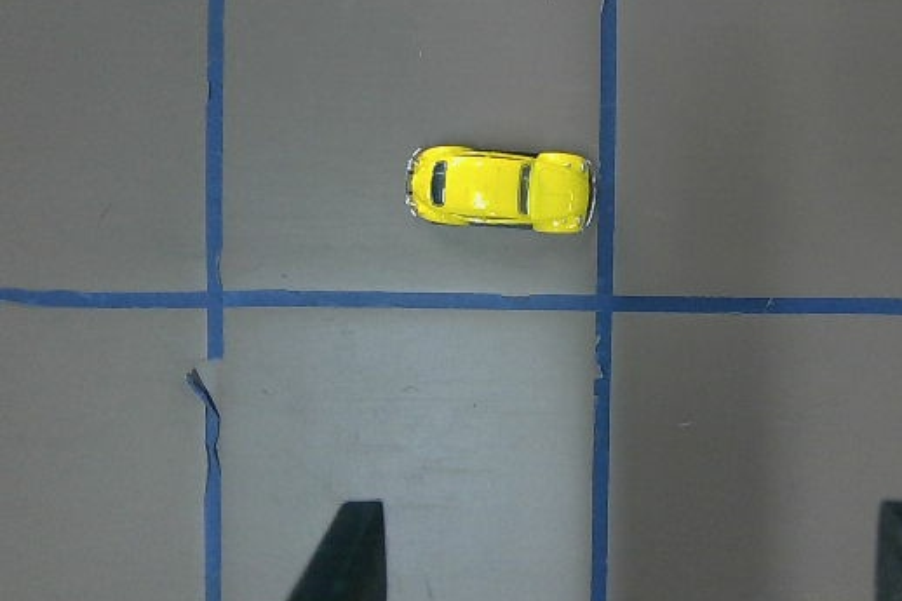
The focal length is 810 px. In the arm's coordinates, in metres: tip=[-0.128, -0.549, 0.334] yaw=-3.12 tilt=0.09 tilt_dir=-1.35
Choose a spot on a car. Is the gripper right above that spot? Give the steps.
Car: at (458, 185)
Going straight down, the gripper lands at: (593, 316)
Offset right in the image ≈ -0.077 m
Offset up in the image ≈ 0.080 m
Image right, in the arm's axes = (cos(yaw), sin(yaw)) = (cos(-3.12), sin(-3.12)) = (-1.000, -0.022)
Image up, in the arm's axes = (-sin(yaw), cos(yaw)) = (0.022, -1.000)
Move = offset right * image right + offset up * image up = -0.077 * (-1.000, -0.022) + 0.080 * (0.022, -1.000) = (0.079, -0.078) m
New position = tip + move = (-0.128, -0.549) + (0.079, -0.078) = (-0.049, -0.627) m
Distance to move = sqrt(0.079^2 + (-0.078)^2) = 0.111 m
Lined up (within 0.02 m)? 0.111 >= 0.02, so no
